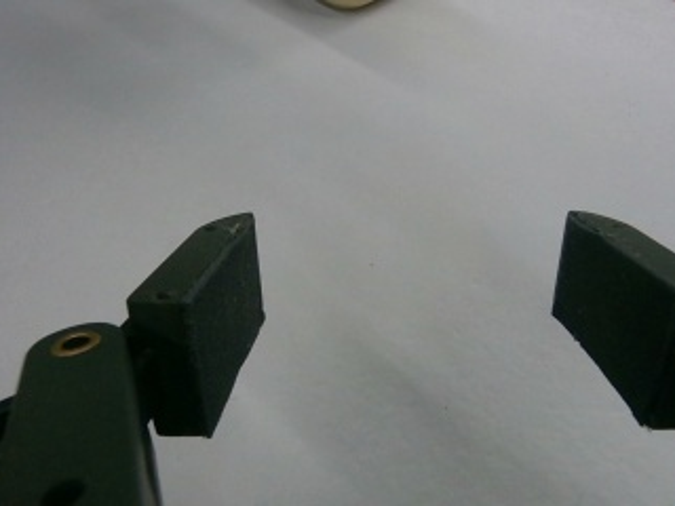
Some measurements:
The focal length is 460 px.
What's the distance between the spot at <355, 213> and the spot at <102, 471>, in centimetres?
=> 14.6 cm
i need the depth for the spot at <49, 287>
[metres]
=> 0.169 m
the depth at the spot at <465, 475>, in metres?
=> 0.133 m
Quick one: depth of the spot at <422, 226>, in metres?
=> 0.185 m
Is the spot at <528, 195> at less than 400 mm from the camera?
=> Yes
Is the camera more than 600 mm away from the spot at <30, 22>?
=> No
